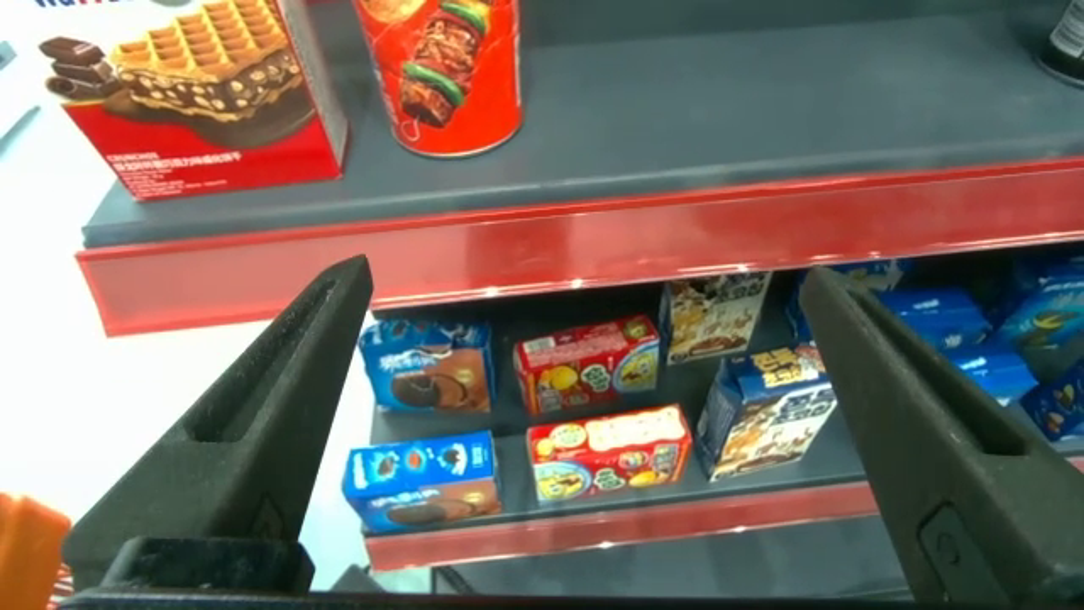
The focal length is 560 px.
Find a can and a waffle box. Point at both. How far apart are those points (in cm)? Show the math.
Can: at (442, 43), depth ≈ 23.1 cm
Waffle box: at (187, 78), depth ≈ 21.6 cm
Difference across the image ≈ 10.1 cm
Depth difference = 23.1 − 21.6 = 1.5 cm
Straight-line distance = √(difference across the image² + depth difference²) = √(10.1² + 1.5²) = 10.2 cm
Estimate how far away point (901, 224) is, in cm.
26.1
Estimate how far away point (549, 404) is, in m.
0.644
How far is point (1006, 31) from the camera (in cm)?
34.3
